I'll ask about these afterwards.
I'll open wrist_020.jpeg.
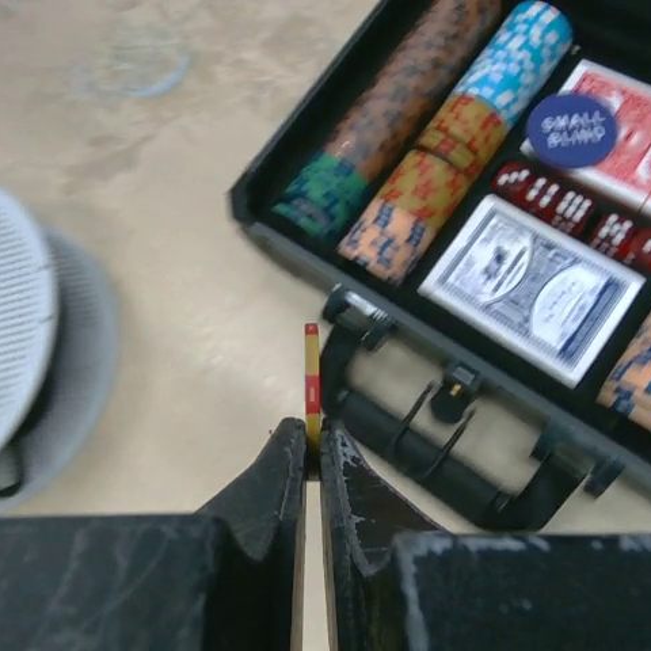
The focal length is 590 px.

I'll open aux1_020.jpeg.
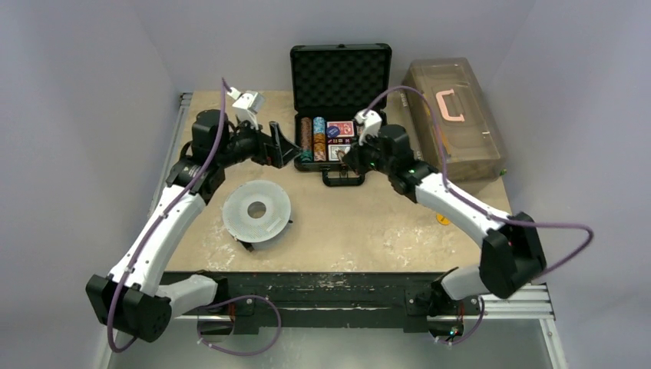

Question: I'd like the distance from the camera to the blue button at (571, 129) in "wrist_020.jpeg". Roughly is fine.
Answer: 32 cm

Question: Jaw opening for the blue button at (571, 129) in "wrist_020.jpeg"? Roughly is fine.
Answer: 5 cm

